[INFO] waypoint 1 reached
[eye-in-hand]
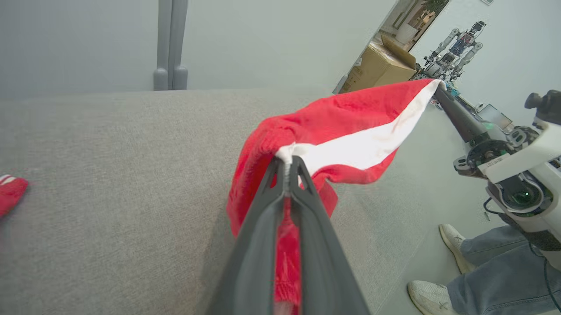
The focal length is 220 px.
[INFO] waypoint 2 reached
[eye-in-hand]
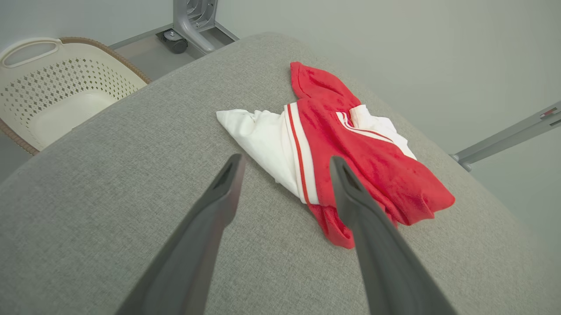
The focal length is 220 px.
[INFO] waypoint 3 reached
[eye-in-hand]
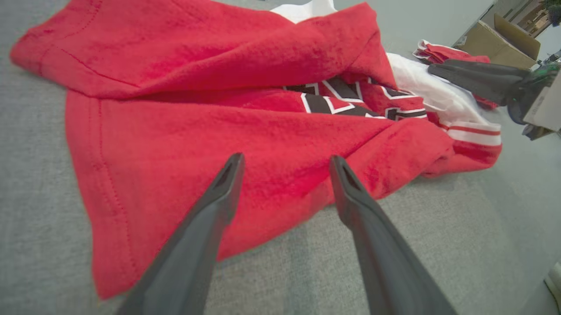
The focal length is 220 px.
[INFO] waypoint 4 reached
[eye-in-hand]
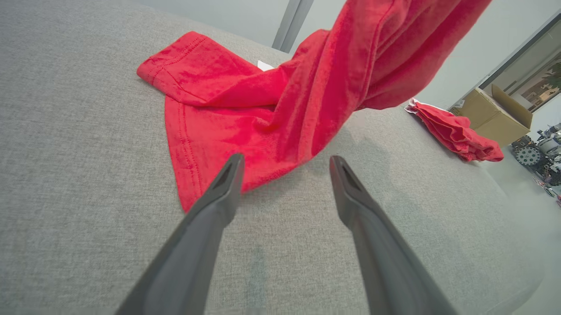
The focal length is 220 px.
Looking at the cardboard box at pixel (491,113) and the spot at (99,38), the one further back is the cardboard box at pixel (491,113).
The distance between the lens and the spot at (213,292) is 12.6 cm.
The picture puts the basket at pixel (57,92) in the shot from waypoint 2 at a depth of 42.5 cm.
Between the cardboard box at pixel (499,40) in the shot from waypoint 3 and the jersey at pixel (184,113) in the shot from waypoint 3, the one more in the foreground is the jersey.
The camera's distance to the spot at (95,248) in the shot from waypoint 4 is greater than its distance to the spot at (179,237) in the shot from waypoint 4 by 4.9 cm.
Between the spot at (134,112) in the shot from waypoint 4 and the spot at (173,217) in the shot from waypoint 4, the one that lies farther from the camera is the spot at (134,112) in the shot from waypoint 4.
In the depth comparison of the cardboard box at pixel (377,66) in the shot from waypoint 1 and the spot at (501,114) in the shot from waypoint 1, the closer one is the cardboard box at pixel (377,66) in the shot from waypoint 1.
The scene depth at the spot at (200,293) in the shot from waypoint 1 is 19.9 cm.
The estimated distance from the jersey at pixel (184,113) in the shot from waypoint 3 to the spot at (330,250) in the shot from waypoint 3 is 11.5 cm.
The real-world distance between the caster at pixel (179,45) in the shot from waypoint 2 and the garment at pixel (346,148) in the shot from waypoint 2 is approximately 70.8 cm.
